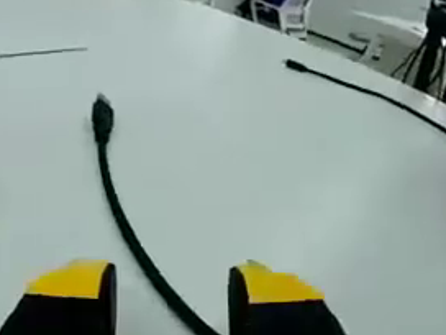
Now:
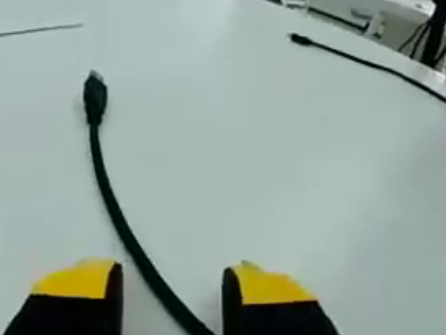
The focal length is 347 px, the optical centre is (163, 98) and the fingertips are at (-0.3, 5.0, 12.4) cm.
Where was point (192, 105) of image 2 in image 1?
[192, 127]
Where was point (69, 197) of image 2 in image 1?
[78, 210]
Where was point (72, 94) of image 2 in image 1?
[81, 115]
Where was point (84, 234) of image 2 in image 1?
[92, 244]
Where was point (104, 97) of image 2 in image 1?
[110, 119]
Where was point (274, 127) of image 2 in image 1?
[268, 147]
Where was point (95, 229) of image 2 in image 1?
[104, 240]
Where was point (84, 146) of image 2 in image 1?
[92, 164]
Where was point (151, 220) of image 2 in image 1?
[156, 232]
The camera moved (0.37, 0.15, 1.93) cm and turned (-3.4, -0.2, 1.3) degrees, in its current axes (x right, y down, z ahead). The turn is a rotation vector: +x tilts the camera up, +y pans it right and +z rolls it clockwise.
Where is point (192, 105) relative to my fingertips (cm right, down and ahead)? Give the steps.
Match in image 1: (192, 127)
Lens distortion: small
With the camera's turn undone = (192, 127) rotated by (3.4, 0.2, -1.3) degrees = (194, 106)
Disparity in x = 194 - 192 = 2 px, too small to triangulate
Depth ≈ 25.5 cm
Right of the camera = (x - centre x) · depth / focal length = (192 - 163) · 25.5 / 347 = 2.1 cm
Down from the camera = (y - centre y) · depth / focal length = (105 - 98) · 25.5 / 347 = 0.5 cm
Offset = (right, down, depth) - fingertips = (2.1, 0.5, 25.5) - (-0.3, 5.0, 12.4) = (2.4, -4.5, 13.1) cm
Between the fingers? no
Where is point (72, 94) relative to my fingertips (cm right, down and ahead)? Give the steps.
Match in image 1: (81, 115)
Lens distortion: small
With the camera's turn undone = (81, 115) rotated by (3.4, 0.2, -1.3) degrees = (83, 96)
Disparity in x = 83 - 72 = 11 px
Pixels from centre = 83 - 163 = -80 px
Depth = (focal length · move right - pixels from centre · move ahead) / disparity = (347 · 0.37 - (-80) · 1.93) / 11 = (128.39 - (-154.4)) / 11 = 282.79 / 11 = 25.7 cm
Right of the camera = (x - centre x) · depth / focal length = (72 - 163) · 25.7 / 347 = -6.7 cm
Down from the camera = (y - centre y) · depth / focal length = (94 - 98) · 25.7 / 347 = -0.3 cm
Offset = (right, down, depth) - fingertips = (-6.7, -0.3, 25.7) - (-0.3, 5.0, 12.4) = (-6.4, -5.3, 13.3) cm
Between the fingers? no
